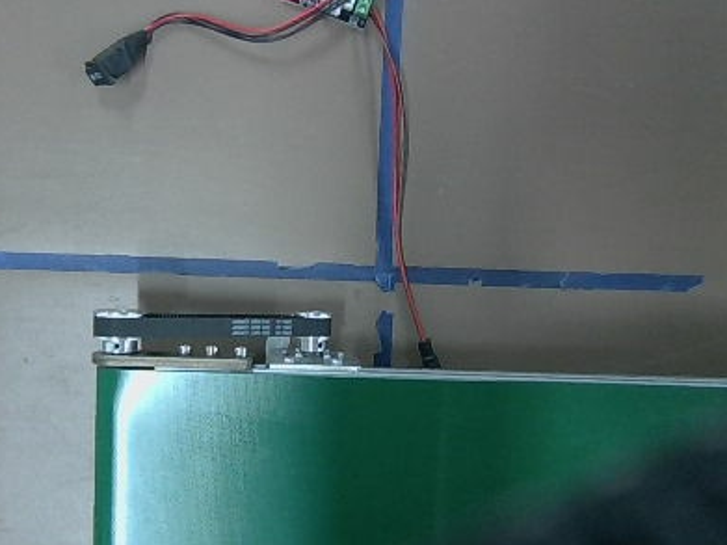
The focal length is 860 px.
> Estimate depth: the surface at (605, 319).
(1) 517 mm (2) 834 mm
(1) 517 mm
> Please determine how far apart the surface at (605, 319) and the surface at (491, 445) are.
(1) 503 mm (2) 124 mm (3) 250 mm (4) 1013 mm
(2) 124 mm
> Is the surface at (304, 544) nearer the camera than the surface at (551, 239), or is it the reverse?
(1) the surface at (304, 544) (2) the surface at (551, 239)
(1) the surface at (304, 544)
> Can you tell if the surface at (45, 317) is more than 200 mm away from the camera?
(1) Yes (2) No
(1) Yes
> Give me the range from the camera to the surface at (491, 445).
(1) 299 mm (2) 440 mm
(2) 440 mm
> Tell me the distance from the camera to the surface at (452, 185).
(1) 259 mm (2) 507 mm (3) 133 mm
(2) 507 mm
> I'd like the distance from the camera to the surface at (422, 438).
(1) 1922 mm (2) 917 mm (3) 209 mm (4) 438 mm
(4) 438 mm
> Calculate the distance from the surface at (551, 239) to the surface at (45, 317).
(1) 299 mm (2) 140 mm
(1) 299 mm
